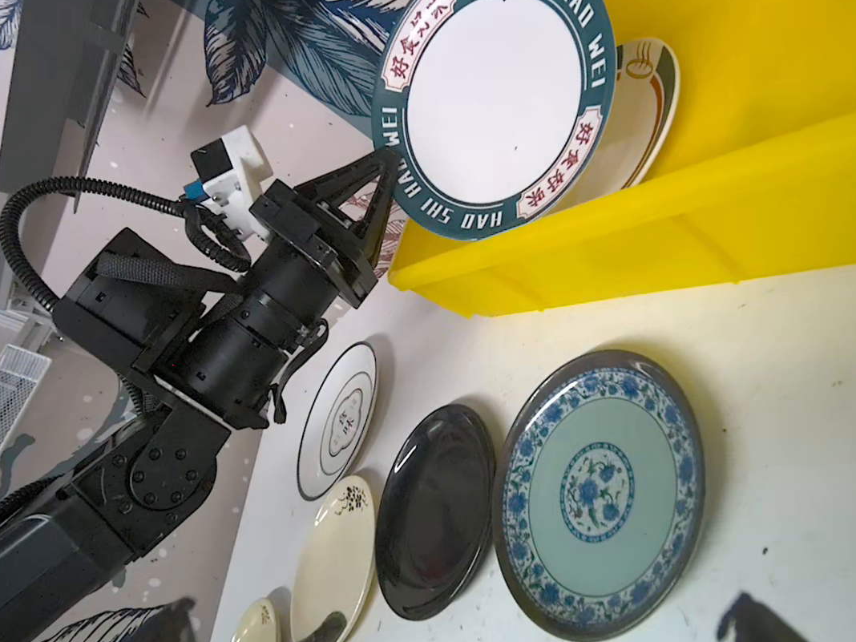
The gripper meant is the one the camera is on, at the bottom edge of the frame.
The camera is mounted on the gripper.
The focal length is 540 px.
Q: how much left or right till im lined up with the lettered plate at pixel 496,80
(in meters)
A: 0.026 meters right
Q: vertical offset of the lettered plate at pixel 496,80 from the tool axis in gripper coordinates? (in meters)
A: 0.059 meters up
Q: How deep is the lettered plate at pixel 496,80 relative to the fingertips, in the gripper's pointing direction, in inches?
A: about 13.0 inches
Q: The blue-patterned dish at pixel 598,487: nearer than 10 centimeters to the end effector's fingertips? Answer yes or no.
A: no
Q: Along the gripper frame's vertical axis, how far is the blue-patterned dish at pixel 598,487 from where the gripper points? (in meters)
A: 0.136 meters down
